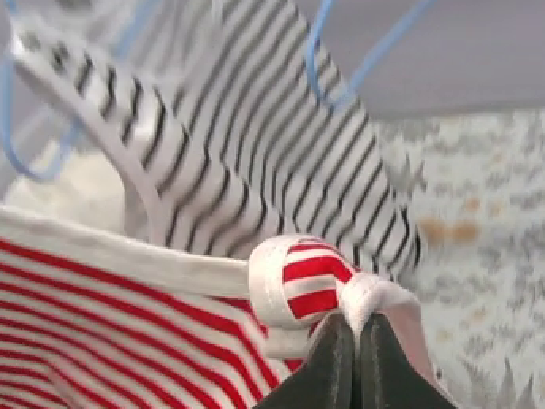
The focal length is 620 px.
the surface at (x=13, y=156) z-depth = 91.9cm
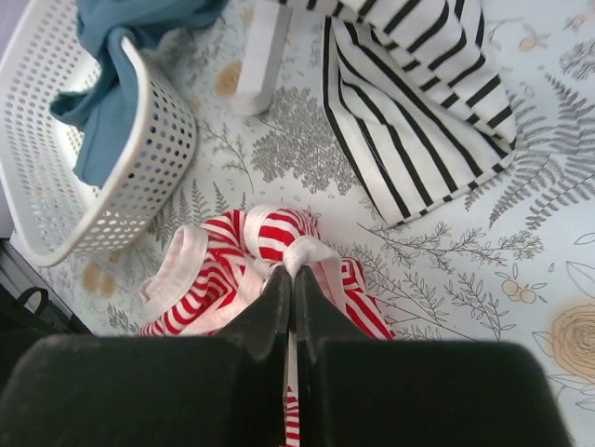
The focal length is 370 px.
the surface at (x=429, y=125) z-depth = 25.4cm
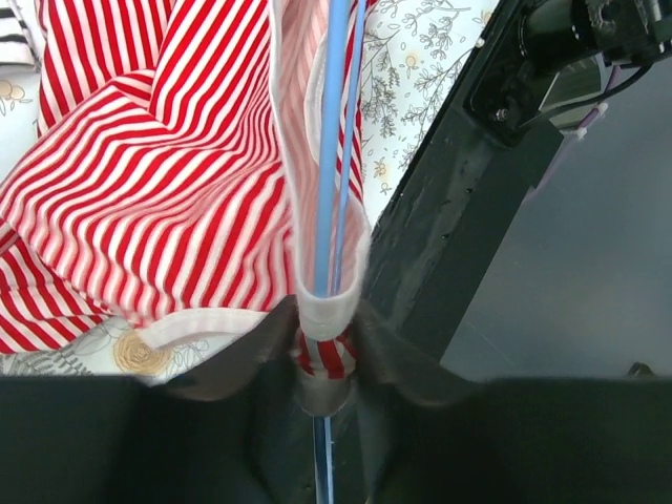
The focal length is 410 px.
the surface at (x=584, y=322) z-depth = 45.2cm
